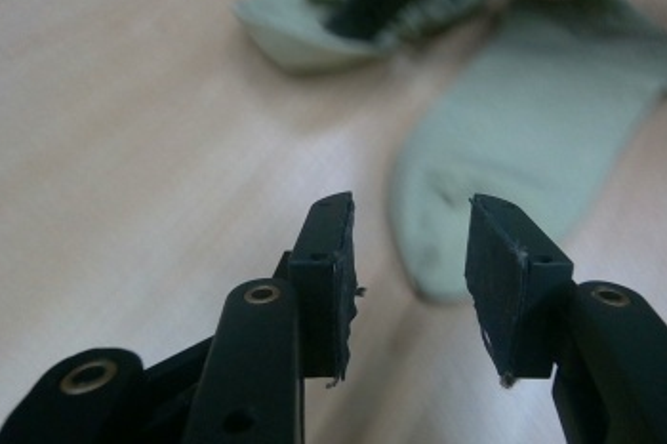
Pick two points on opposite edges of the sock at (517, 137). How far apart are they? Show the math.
Physical size ≈ 8.0 cm
Edges: (454, 82), (589, 199)
Size in the image = √((589 - 454)² + (199 - 82)²) = 179 px
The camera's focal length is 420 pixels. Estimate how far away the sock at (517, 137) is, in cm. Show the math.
Distance = focal length × physical size / size in the image = 420 × 8.0 / 179 = 18.8 cm
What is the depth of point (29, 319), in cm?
13.9
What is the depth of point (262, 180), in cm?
16.7
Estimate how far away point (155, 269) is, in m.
0.15
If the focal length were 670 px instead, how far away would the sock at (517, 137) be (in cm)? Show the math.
Distance = focal length × physical size / size in the image = 670 × 8.0 / 179 = 29.9 cm
